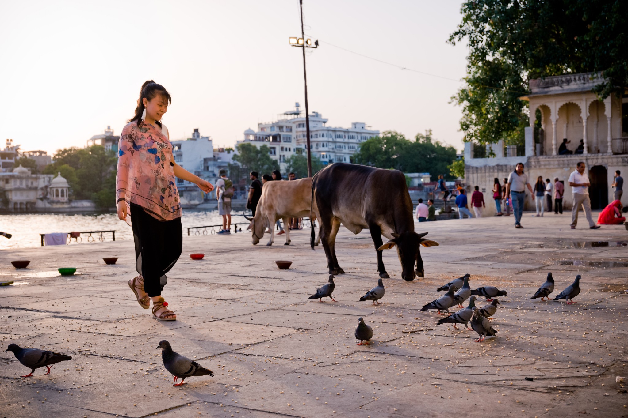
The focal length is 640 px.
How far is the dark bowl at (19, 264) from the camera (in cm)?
1122.7
